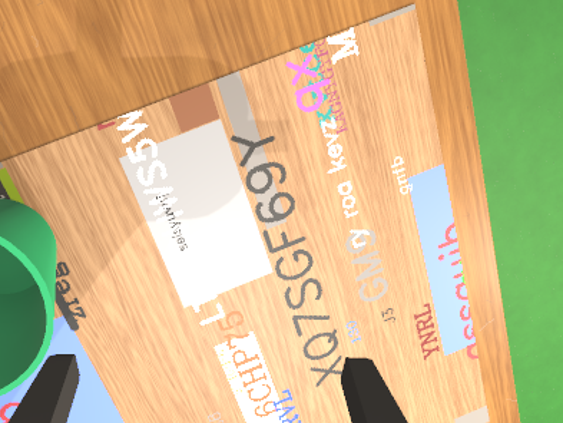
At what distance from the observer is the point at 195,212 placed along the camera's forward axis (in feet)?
0.88

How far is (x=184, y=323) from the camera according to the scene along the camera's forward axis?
28.6cm

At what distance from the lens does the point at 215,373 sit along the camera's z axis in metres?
0.30

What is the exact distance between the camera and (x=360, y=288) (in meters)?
0.32

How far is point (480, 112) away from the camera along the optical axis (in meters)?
1.31

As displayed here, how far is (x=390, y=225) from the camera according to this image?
0.31m

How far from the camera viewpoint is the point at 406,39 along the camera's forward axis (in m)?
0.28

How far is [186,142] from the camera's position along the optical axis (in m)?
0.26

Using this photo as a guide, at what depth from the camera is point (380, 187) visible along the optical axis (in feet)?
0.99

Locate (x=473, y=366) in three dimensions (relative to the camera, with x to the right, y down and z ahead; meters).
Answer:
(0.144, 0.118, 0.364)
